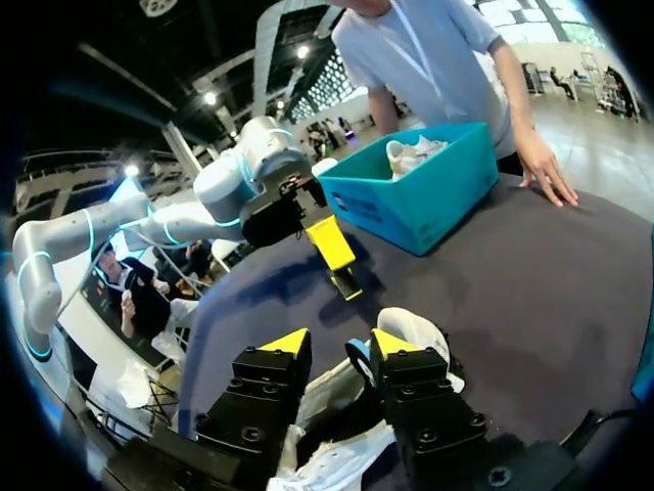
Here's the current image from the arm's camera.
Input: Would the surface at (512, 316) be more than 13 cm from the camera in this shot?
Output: Yes
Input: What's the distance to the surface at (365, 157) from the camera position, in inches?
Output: 24.4 in
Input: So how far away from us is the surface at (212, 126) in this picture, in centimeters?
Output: 518.7 cm
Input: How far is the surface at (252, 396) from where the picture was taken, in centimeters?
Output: 6.2 cm
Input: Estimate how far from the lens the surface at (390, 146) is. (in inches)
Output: 21.2 in
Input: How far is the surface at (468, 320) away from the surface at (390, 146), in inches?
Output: 19.4 in
